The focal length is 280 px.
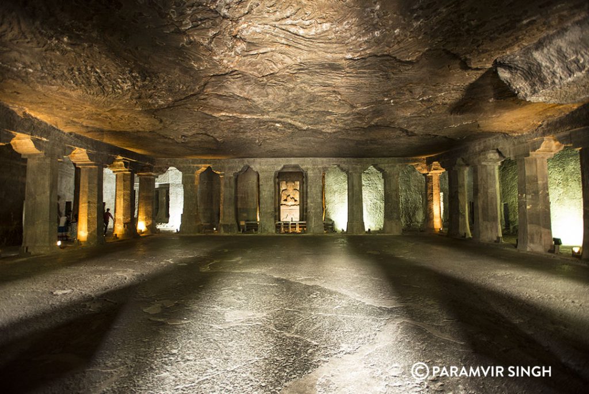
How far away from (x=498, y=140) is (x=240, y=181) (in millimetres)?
13105

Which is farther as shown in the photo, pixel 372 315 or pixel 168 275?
pixel 168 275

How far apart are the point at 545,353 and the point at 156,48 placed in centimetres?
538

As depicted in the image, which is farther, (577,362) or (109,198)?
(109,198)

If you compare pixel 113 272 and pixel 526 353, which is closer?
pixel 526 353

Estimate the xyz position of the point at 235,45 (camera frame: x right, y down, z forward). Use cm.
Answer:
(-79, -203, 371)

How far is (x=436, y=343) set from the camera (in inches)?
98.5

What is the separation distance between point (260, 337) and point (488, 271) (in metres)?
4.75

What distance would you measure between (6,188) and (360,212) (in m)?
13.5

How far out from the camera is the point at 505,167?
13039 millimetres

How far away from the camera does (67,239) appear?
10.8m

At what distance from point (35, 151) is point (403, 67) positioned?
8.77 meters

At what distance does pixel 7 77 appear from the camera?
14.6ft

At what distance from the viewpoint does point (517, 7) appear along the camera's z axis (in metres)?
2.94

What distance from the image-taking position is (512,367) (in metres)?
2.18

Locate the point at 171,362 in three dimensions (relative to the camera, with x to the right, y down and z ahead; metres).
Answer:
(-0.98, 1.32, 2.21)

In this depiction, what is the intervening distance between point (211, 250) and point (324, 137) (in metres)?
4.75

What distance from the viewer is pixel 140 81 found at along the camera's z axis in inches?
185

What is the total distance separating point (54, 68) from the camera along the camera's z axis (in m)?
4.25

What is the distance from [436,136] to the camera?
8.44 metres

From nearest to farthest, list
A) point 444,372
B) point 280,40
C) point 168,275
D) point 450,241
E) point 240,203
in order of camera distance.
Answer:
point 444,372, point 280,40, point 168,275, point 450,241, point 240,203

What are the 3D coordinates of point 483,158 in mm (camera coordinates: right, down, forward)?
(6096, -1234, 8961)

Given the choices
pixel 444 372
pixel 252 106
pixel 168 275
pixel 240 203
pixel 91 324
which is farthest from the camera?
pixel 240 203
